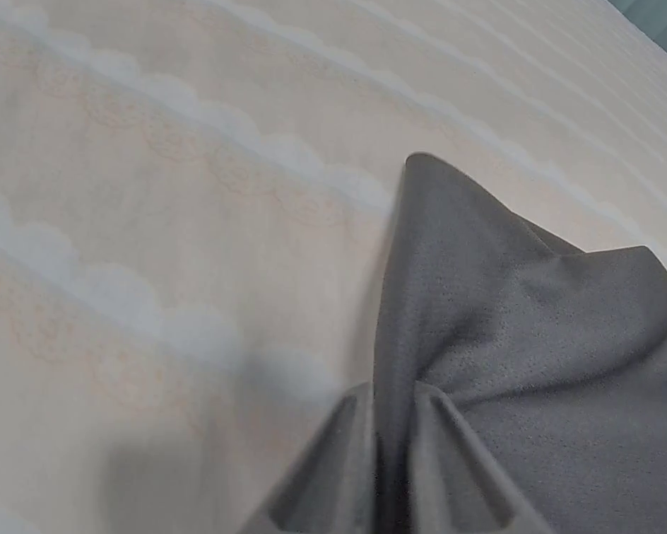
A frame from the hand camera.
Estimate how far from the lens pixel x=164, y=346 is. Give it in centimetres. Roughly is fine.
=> 10cm
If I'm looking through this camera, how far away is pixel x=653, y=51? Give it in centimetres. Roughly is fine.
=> 66cm
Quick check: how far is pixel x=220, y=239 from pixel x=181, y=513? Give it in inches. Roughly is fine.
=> 3in
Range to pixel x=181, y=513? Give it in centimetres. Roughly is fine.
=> 9cm
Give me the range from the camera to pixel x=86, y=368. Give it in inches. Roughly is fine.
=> 4in
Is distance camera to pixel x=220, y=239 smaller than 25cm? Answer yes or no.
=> Yes
